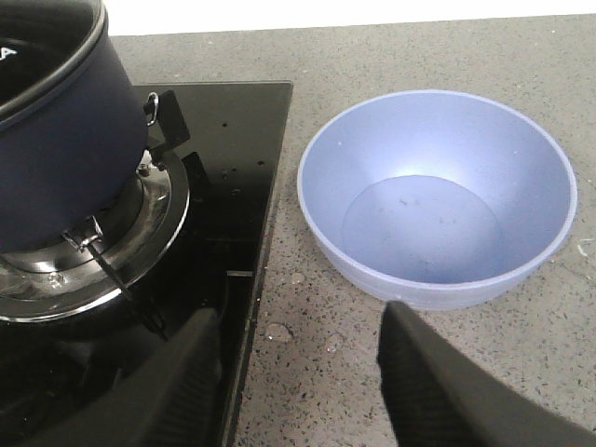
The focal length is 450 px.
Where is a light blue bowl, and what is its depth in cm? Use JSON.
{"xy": [438, 196], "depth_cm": 32.5}
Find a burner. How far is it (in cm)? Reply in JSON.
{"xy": [54, 281], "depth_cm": 31.1}
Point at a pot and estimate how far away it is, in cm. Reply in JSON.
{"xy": [73, 125], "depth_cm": 23.6}
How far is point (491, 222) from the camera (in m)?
0.302
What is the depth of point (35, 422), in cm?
26.2
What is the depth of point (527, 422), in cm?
6.5
